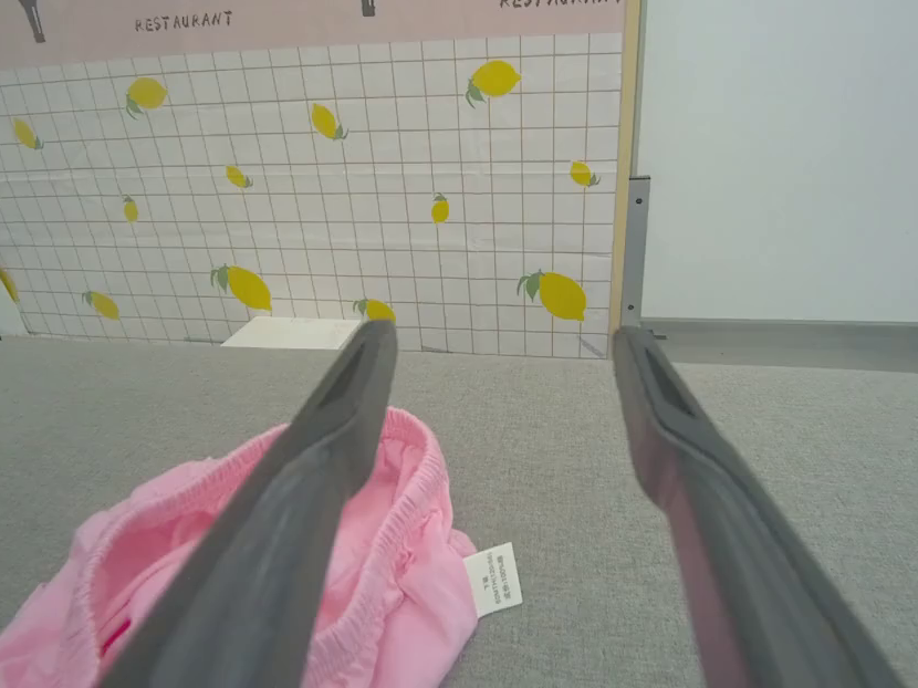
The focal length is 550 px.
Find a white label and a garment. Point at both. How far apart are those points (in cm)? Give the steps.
White label: at (491, 570), depth ≈ 25.0 cm
Garment: at (393, 628), depth ≈ 20.9 cm
Offset across the image ≈ 3.9 cm
Depth offset = 25.0 - 20.9 = 4.1 cm
Total distance = √(offset across the image² + depth offset²) = √(3.9² + 4.1²) = 5.7 cm
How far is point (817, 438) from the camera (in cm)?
33.1
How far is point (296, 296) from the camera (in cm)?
101.0
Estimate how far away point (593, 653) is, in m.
0.21
